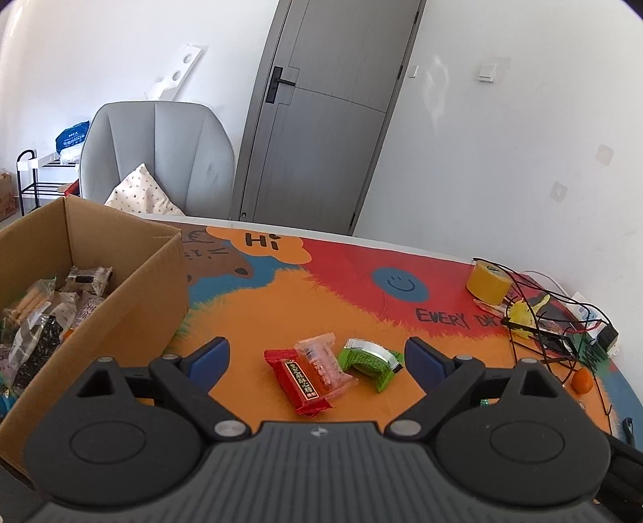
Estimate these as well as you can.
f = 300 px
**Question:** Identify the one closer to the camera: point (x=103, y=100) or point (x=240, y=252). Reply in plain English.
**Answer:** Point (x=240, y=252) is closest.

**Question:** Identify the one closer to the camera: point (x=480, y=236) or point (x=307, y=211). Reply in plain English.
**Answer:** Point (x=480, y=236) is closest.

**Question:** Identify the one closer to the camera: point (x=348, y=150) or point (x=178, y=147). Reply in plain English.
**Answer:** Point (x=178, y=147) is closest.

